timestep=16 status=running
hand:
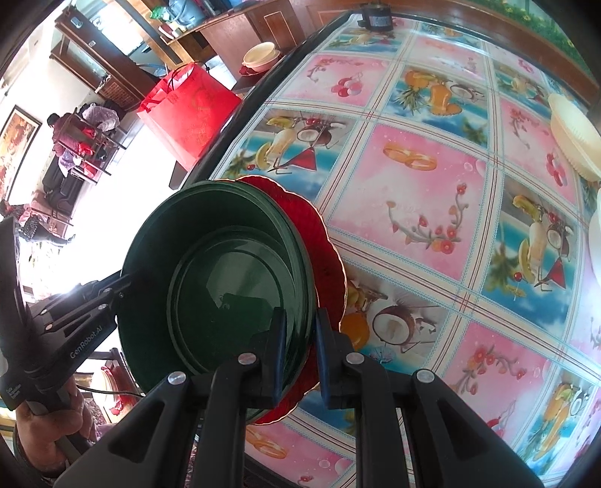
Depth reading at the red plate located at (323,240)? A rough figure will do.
Somewhere near 140 millimeters.
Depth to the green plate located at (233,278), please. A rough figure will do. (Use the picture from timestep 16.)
The depth is 184 millimeters.
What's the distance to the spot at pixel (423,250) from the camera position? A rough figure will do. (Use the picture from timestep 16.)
Depth: 164 millimeters.
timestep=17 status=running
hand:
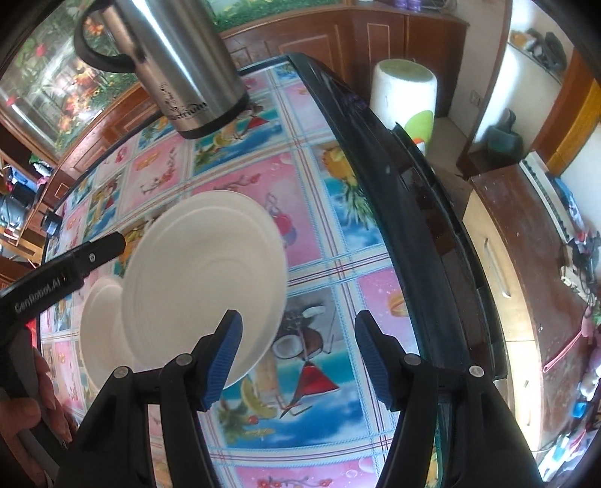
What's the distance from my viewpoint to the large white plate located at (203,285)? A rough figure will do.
The large white plate located at (203,285) sits about 199 millimeters away.
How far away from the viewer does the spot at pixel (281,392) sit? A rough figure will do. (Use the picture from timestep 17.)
Estimated at 156 millimeters.
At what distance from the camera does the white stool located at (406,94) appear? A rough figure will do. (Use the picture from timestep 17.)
The white stool located at (406,94) sits about 645 millimeters away.
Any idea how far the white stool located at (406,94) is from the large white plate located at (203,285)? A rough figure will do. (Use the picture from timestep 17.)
Around 917 millimeters, point to point.
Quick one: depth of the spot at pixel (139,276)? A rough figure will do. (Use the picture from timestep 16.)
I'd say 168 millimeters.
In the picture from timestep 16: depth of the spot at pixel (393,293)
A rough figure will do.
Around 163 millimeters.
